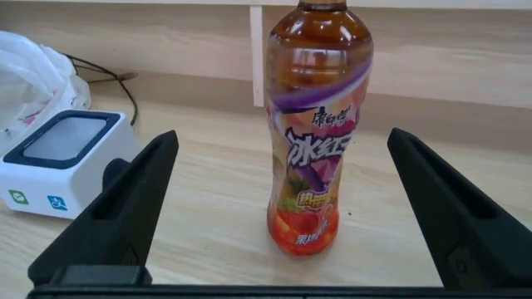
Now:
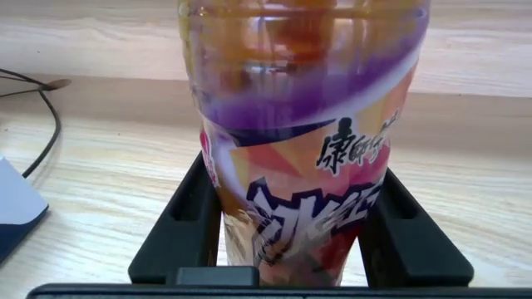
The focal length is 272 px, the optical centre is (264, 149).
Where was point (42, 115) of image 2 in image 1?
[120, 98]
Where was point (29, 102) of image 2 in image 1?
[109, 88]
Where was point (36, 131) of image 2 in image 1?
[119, 109]
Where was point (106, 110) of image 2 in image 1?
[171, 97]
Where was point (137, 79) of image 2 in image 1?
[192, 75]
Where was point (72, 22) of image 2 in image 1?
[148, 27]
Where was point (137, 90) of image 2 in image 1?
[193, 84]
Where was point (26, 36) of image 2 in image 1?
[109, 37]
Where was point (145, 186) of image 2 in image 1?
[209, 149]
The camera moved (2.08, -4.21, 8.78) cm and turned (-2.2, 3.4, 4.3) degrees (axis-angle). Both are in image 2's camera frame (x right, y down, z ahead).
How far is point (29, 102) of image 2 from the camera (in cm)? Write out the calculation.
Same point in image 1: (109, 88)
Lens distortion: small
With the camera's turn undone = (109, 88) rotated by (2.2, -3.4, -4.3) degrees = (81, 87)
Parallax in x = 81 − 29 = 52 px
Pixels from centre = 81 − 264 = -183 px
Depth = (focal length × move right − pixels from centre × move ahead) ÷ parallax = (272 × 2.08 − (-183) × 8.78) ÷ 52 = (565.76 − (-1606.74)) ÷ 52 = 2172.5 ÷ 52 = 41.8 cm
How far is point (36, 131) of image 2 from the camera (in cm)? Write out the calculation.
Same point in image 1: (119, 109)
Lens distortion: small
With the camera's turn undone = (119, 109) rotated by (2.2, -3.4, -4.3) degrees = (94, 109)
Parallax in x = 94 − 36 = 58 px
Pixels from centre = 94 − 264 = -170 px
Depth = (focal length × move right − pixels from centre × move ahead) ÷ parallax = (272 × 2.08 − (-170) × 8.78) ÷ 58 = (565.76 − (-1492.6)) ÷ 58 = 2058.36 ÷ 58 = 35.5 cm
